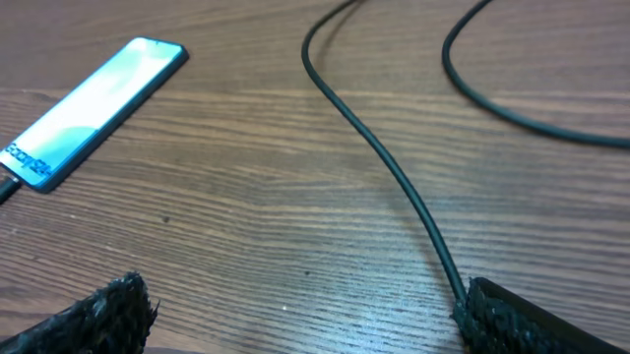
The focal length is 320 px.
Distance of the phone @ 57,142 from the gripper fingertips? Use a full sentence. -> The phone @ 57,142 sits 25.0 centimetres from the gripper's fingertips.
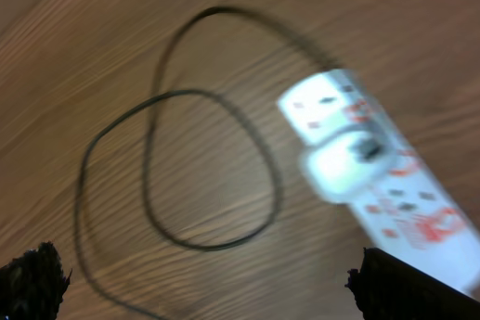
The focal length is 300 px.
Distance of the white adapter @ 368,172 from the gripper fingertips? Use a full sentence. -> The white adapter @ 368,172 sits 17.0 centimetres from the gripper's fingertips.
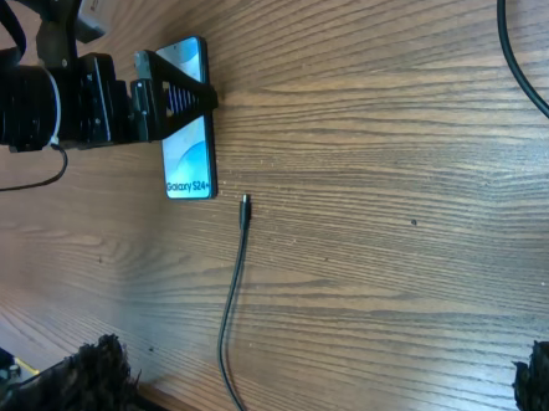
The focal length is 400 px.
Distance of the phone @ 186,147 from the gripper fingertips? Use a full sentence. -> The phone @ 186,147 sits 35.8 centimetres from the gripper's fingertips.
